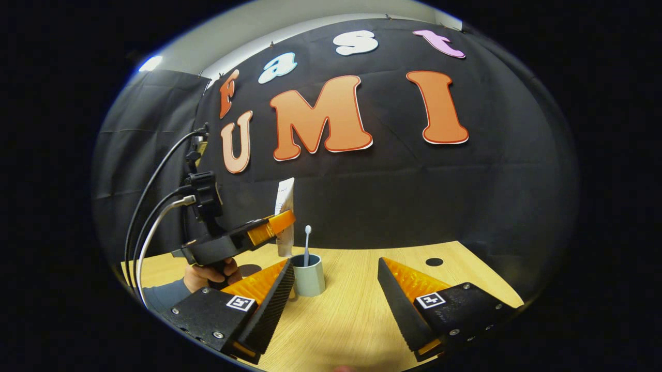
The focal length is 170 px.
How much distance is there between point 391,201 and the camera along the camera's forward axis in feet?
1.59

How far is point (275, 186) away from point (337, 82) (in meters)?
0.50

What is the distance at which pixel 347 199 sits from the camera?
0.54 meters

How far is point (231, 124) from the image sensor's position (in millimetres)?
690

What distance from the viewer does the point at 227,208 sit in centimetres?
80.3

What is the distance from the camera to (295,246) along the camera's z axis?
26.15 inches

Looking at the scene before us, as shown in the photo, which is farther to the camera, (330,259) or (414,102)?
(330,259)

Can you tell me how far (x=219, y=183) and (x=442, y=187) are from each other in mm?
1061

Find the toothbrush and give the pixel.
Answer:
[307,243]

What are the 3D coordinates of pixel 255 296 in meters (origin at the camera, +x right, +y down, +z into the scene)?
(-0.049, 0.078, 0.077)

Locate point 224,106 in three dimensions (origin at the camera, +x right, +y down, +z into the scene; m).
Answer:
(-0.645, -0.576, 0.715)

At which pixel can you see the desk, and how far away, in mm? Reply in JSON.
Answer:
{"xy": [351, 315], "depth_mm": 232}

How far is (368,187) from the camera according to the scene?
502 millimetres

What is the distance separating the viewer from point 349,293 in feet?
1.02

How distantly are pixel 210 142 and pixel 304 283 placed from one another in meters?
1.04

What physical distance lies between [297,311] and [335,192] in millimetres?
412

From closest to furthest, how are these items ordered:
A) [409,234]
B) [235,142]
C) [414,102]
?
[414,102] < [409,234] < [235,142]

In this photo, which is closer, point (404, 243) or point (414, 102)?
point (414, 102)

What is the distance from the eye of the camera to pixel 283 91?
53.6cm

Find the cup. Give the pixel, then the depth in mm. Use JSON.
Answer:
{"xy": [309, 277], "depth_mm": 302}

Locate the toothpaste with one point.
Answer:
(285, 195)
